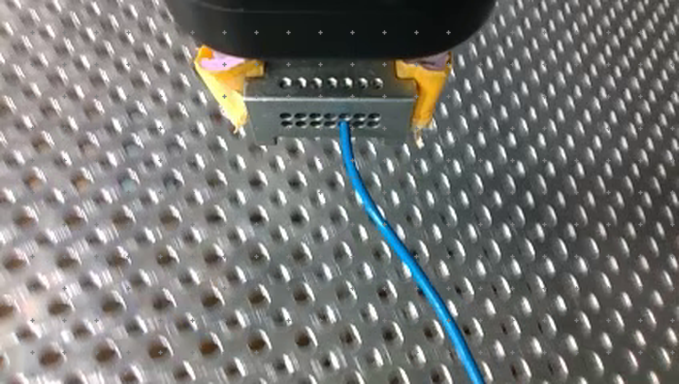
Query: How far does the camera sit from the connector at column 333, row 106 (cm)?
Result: I'd say 12.3 centimeters.
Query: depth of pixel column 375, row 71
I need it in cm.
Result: Approximately 12.4 centimeters.
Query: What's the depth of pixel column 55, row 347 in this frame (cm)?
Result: The camera is 19.1 centimeters from pixel column 55, row 347.
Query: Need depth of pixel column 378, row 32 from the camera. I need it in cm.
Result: 8.3 centimeters from the camera.
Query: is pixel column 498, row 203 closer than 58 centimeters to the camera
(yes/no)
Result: Yes
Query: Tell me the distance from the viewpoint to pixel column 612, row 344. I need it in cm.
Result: Approximately 24.2 centimeters.
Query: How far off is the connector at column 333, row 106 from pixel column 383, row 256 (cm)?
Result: They're about 13.3 centimeters apart.
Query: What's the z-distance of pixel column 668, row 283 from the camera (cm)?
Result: About 26.6 centimeters from the camera.
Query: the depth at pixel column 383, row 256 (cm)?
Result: Approximately 24.1 centimeters.
